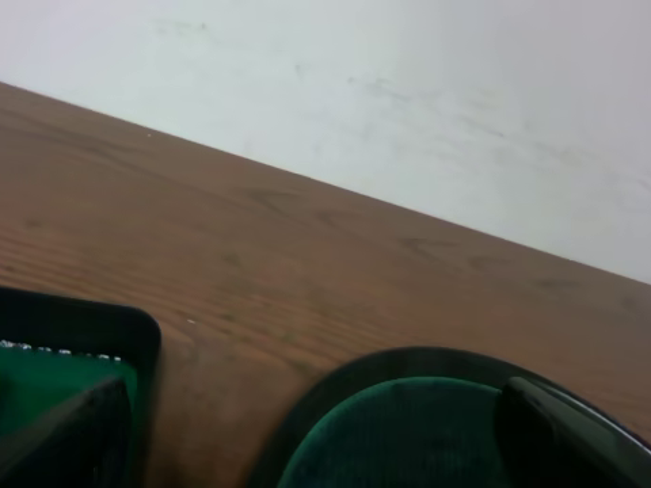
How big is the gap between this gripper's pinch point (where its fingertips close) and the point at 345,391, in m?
0.226

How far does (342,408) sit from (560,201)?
1.648 ft

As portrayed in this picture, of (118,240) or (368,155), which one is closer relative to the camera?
(118,240)

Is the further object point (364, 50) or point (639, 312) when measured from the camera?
point (639, 312)

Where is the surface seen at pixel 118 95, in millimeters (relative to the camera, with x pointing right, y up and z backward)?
(-260, 186, -543)

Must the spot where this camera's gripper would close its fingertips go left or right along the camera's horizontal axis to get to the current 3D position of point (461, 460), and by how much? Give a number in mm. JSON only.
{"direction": "right", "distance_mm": 95}

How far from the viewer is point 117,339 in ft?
0.882

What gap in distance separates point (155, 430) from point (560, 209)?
61.2cm

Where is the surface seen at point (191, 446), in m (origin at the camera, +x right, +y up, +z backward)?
(-0.077, -0.116, -0.248)

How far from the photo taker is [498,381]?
36.8 cm

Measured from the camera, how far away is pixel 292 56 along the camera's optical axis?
20.58 inches

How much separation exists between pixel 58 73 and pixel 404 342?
516mm

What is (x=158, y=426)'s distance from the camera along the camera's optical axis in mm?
252

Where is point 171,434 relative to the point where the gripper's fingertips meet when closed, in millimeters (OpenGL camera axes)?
(-86, -76, -155)

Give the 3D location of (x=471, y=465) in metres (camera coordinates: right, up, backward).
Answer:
(0.098, -0.149, -0.296)

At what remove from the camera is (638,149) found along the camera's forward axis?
601 millimetres

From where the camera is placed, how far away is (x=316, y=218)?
1.711 ft

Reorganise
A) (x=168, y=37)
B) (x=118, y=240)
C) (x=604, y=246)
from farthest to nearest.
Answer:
(x=604, y=246) → (x=168, y=37) → (x=118, y=240)

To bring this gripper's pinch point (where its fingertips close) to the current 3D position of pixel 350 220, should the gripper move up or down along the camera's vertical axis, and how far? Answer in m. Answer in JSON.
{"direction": "up", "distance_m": 0.063}

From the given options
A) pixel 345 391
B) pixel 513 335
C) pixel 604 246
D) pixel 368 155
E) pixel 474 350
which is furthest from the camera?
pixel 604 246

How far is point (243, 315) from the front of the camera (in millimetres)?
350

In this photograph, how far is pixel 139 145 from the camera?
0.526m

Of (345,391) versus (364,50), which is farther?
(364,50)

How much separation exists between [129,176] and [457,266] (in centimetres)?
39.2

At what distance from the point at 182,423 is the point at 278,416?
61 mm

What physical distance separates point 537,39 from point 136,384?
1.816 feet

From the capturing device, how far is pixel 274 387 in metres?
0.303
